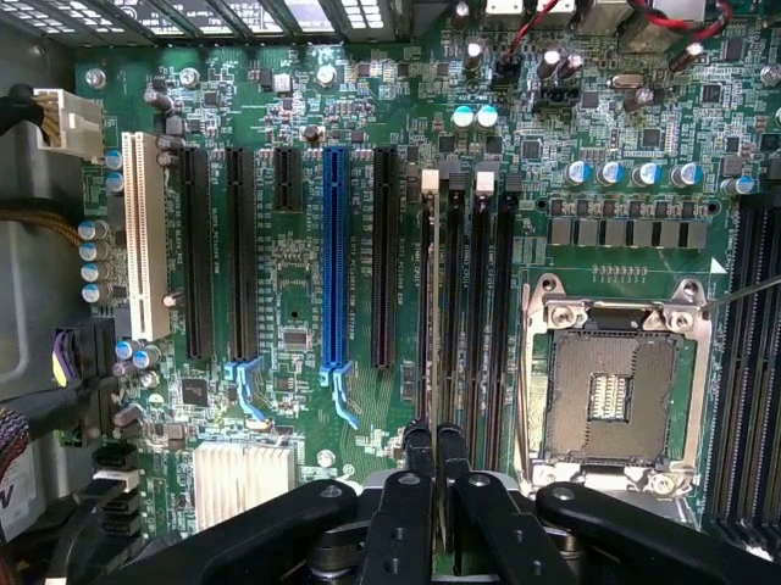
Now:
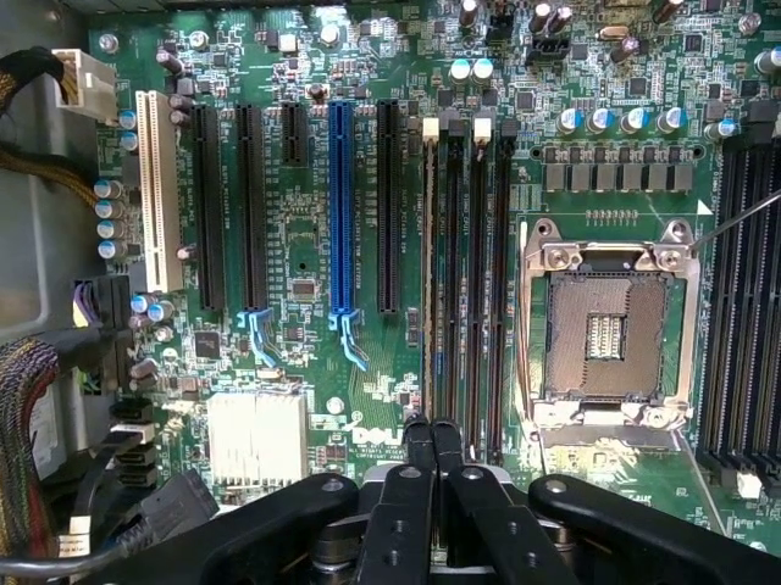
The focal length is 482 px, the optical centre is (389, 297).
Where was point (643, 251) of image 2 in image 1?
[652, 311]
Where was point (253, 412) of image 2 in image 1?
[240, 463]
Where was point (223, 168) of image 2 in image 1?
[213, 211]
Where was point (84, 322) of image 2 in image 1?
[63, 378]
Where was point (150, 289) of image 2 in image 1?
[135, 337]
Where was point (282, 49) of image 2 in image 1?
[276, 89]
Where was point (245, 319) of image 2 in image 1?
[233, 372]
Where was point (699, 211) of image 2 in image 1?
[713, 269]
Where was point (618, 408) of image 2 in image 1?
[621, 472]
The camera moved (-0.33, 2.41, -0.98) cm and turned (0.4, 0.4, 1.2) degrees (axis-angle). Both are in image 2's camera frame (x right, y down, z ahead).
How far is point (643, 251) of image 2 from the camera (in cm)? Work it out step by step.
Match in image 1: (652, 311)
Lens distortion: small
Without the rotation = (652, 311) rotated by (-0.4, -0.4, -1.2) degrees = (648, 309)
Shift in y = 309 − 251 = 58 px
Pixels from centre = 309 − 297 = 12 px
Depth = (focal length × move down − pixels from centre × move ahead) ÷ shift = (482 × 2.41 − 12 × (-0.98)) ÷ 58 = (1161.62 − (-11.76)) ÷ 58 = 1173.38 ÷ 58 = 20.2 cm
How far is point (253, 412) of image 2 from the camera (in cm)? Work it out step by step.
Match in image 1: (240, 463)
Lens distortion: small
Without the rotation = (240, 463) rotated by (-0.4, -0.4, -1.2) degrees = (239, 470)
Shift in y = 470 − 412 = 58 px
Pixels from centre = 470 − 297 = 173 px
Depth = (focal length × move down − pixels from centre × move ahead) ÷ shift = (482 × 2.41 − 173 × (-0.98)) ÷ 58 = (1161.62 − (-169.54)) ÷ 58 = 1331.16 ÷ 58 = 23.0 cm
